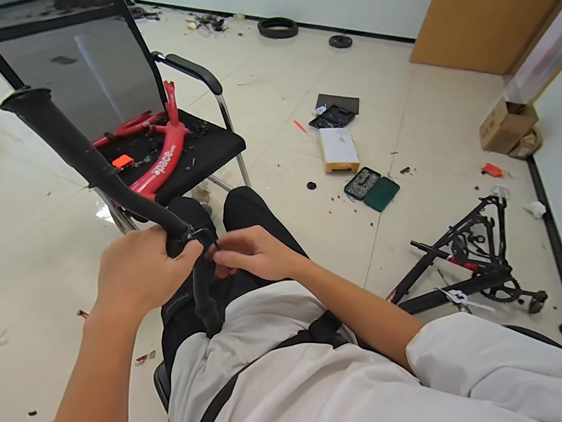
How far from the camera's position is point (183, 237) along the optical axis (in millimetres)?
300

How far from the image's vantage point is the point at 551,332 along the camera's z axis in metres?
0.95

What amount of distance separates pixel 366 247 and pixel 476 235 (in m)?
0.56

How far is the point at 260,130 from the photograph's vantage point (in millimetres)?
1857

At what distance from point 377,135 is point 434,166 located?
0.39 metres

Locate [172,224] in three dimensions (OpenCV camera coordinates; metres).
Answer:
(-0.136, 0.016, 0.303)

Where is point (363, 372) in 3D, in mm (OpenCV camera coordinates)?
(93, 182, 274)

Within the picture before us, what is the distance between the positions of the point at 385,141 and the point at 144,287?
1.63 meters

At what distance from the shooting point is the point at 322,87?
2104 millimetres

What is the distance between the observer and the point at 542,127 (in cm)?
147.0

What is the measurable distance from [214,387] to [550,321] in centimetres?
134.8

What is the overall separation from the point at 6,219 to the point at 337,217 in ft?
6.02

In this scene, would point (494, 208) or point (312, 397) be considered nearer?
point (312, 397)

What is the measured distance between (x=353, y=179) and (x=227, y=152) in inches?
32.54

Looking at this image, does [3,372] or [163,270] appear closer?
[163,270]

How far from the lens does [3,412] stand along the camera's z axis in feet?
2.61

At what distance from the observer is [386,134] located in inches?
61.31

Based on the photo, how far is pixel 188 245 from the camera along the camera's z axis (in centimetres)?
28.5

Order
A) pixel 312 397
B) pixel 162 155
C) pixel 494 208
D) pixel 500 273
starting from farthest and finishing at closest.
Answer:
1. pixel 494 208
2. pixel 500 273
3. pixel 162 155
4. pixel 312 397

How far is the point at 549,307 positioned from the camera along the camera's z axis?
3.410ft

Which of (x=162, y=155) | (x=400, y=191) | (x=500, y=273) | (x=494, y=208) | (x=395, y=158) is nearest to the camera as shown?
(x=162, y=155)

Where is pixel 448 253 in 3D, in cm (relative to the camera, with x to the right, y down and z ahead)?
(72.3, 18.4, 105.0)
